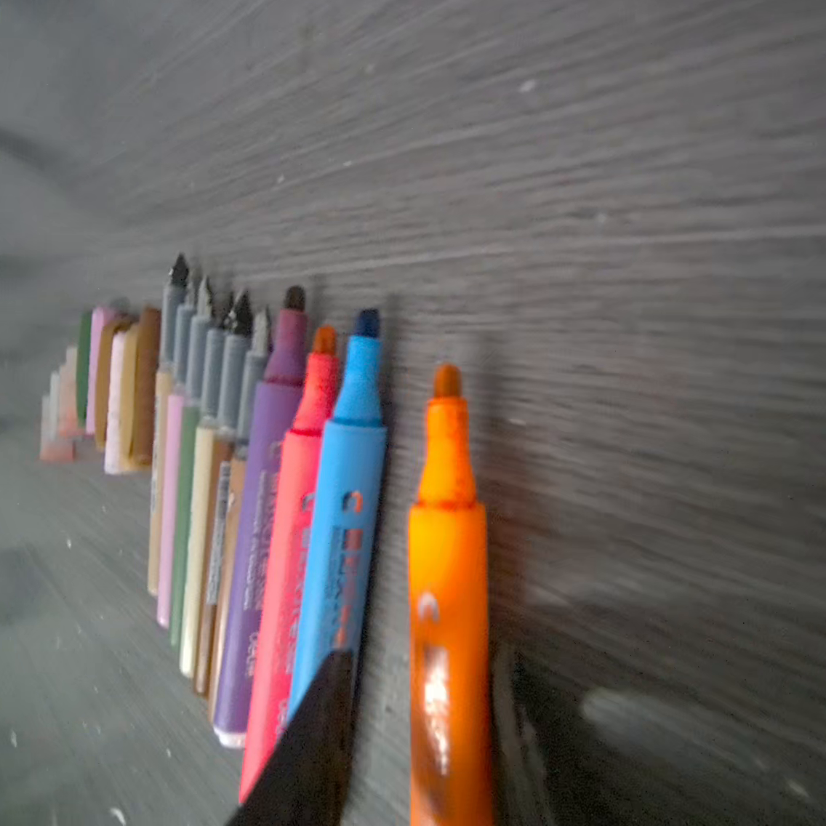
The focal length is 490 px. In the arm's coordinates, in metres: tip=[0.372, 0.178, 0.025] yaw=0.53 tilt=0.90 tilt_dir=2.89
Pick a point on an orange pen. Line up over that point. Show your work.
Orange pen: pixel (450, 558)
Going straight down, the gripper lands at: (422, 673)
Offset right in the picture ≈ 0.009 m
Offset up in the picture ≈ 0.021 m
Picture right, in the arm's axes = (cos(yaw), sin(yaw)) = (cos(0.53), sin(0.53)) = (0.863, 0.506)
Picture up, in the arm's axes = (-sin(yaw), cos(yaw)) = (-0.506, 0.863)
Move = offset right × picture right + offset up × picture up = 0.009 × (0.863, 0.506) + 0.021 × (-0.506, 0.863) = (-0.003, 0.023) m
Target = tip + move = (0.372, 0.178) + (-0.003, 0.023) = (0.369, 0.201) m
Length of the move = √((-0.003)² + 0.023²) = 0.023 m
Already lined up (within 0.02 m)? 0.023 ≥ 0.02, so no
